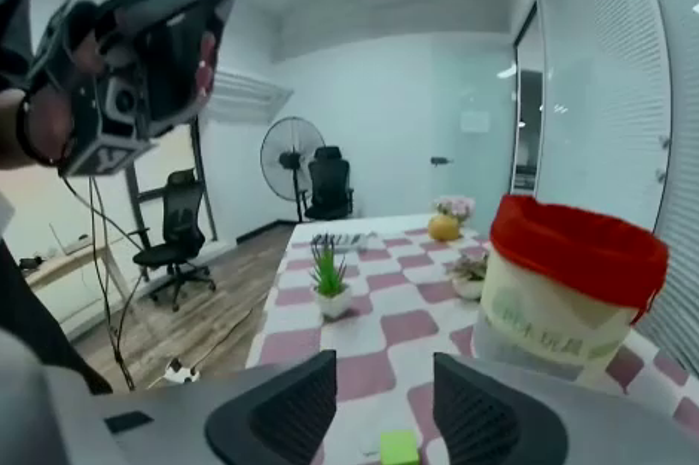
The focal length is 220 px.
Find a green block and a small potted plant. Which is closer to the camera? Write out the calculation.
Green block: pixel (399, 444), depth ≈ 14.8 cm
Small potted plant: pixel (467, 274), depth ≈ 35.9 cm
Depths: 14.8 < 35.9
Closer to the camera: green block
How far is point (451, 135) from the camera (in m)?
2.197
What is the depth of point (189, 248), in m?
1.669
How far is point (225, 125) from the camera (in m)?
2.287
